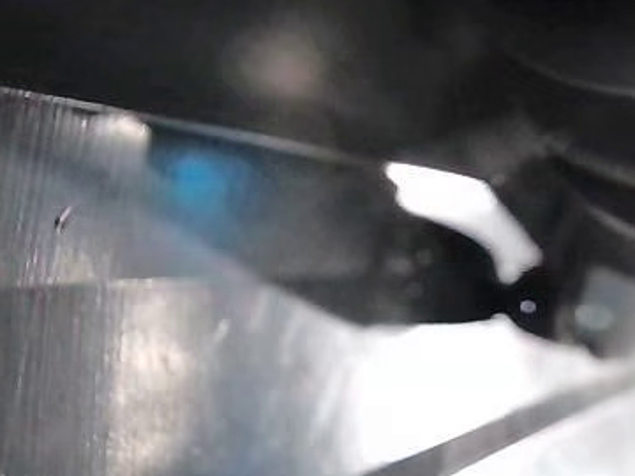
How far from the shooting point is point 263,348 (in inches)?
3.68

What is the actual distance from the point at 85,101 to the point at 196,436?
0.053m

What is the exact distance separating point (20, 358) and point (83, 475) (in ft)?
0.062

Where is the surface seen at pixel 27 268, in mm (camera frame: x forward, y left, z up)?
(71, 39, -4)

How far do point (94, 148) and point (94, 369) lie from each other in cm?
3.2

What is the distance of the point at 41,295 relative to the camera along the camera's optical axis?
0.234 ft

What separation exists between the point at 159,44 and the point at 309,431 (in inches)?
2.73

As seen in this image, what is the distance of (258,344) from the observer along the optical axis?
9.3 cm

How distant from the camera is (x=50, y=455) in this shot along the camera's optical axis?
0.227 ft

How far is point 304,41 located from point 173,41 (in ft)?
0.055

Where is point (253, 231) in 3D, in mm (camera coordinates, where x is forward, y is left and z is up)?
(94, 11, 1)

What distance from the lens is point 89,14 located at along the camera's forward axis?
0.062m

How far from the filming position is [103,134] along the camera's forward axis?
0.260ft

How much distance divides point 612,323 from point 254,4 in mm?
83

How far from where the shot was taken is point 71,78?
0.232 feet

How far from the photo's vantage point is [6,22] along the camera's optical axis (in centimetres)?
6.1

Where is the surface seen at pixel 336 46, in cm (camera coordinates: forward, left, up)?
(7.5, -0.2, 2.5)

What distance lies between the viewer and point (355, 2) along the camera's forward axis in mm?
68
